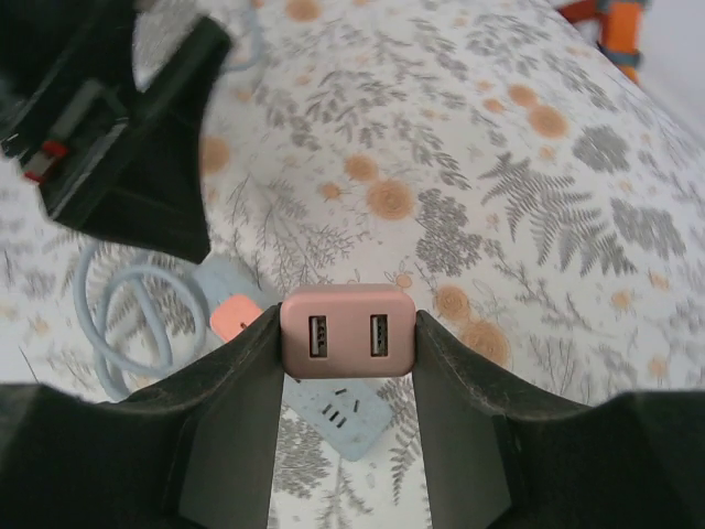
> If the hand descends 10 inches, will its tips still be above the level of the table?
No
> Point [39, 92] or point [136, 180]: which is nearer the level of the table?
Point [136, 180]
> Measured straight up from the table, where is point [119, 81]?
7.2 inches
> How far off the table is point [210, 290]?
1.1 inches
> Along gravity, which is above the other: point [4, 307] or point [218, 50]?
Point [218, 50]
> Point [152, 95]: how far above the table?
7.7 inches
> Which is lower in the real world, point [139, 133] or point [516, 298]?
Point [516, 298]
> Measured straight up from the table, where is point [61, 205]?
7.0 inches
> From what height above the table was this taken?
12.8 inches
